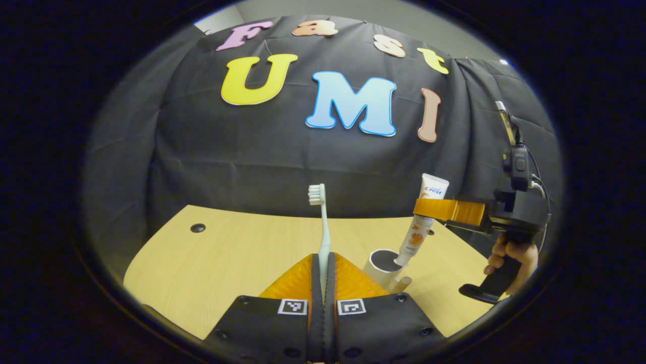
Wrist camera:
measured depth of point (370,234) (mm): 529
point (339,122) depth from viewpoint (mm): 621
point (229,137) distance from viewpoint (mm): 578
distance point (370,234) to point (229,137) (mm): 713
